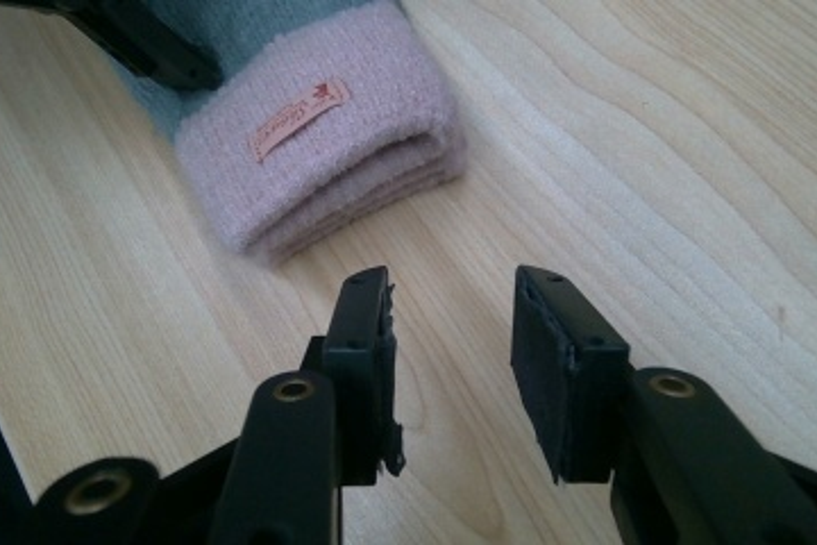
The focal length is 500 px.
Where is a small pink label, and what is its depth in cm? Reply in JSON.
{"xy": [325, 96], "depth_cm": 14.5}
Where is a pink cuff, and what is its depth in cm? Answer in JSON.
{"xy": [380, 148], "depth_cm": 14.8}
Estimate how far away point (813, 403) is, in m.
0.136
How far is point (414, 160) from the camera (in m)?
0.152
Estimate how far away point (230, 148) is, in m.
0.152
